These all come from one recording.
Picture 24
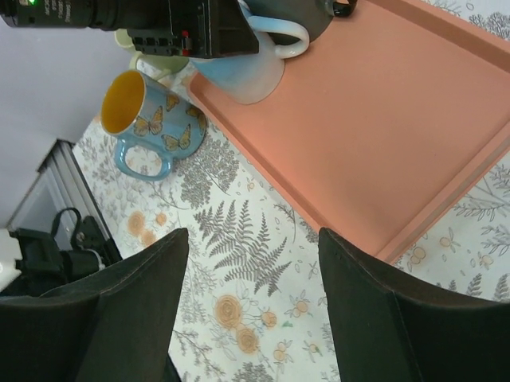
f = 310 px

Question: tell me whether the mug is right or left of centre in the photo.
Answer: left

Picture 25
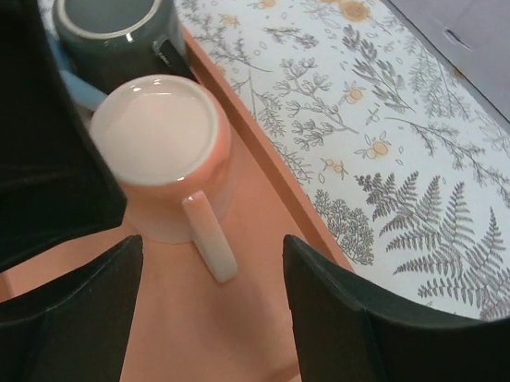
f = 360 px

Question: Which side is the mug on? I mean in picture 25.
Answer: left

